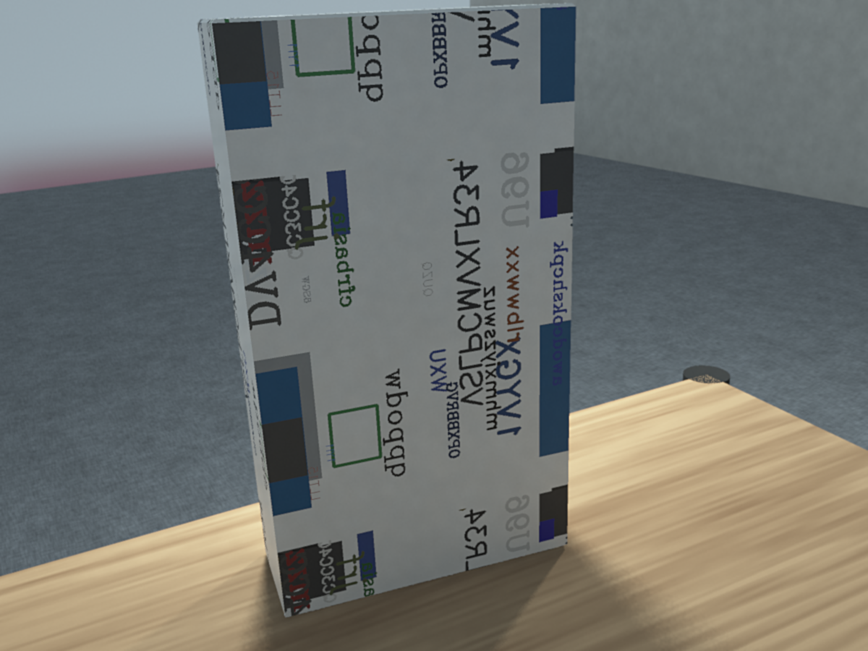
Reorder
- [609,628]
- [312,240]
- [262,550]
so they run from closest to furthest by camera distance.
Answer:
[312,240] < [609,628] < [262,550]

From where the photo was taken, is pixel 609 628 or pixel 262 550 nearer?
pixel 609 628

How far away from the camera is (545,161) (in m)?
0.231

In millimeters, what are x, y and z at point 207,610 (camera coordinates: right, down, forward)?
(-67, 85, 255)

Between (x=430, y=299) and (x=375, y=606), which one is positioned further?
(x=375, y=606)

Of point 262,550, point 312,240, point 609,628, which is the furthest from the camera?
point 262,550

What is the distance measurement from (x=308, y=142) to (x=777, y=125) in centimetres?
348.7

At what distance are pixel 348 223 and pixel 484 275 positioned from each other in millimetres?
42

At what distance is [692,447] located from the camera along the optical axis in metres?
0.335

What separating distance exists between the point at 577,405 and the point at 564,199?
147.5 centimetres

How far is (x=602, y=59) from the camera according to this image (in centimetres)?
410.3

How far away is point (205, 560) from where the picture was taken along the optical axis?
278 millimetres

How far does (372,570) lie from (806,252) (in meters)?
2.620

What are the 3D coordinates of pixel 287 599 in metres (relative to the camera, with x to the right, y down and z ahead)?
(-0.042, 0.079, 0.247)

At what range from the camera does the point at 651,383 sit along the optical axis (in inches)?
69.38

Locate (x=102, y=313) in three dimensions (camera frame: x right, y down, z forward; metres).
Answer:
(-0.896, -0.032, 2.319)

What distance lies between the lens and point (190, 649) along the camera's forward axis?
0.785ft

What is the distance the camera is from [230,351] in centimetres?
202.3

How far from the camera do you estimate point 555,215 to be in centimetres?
23.7

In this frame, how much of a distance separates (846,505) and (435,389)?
0.510ft

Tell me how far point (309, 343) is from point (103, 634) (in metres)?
0.107

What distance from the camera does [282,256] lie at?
215 millimetres
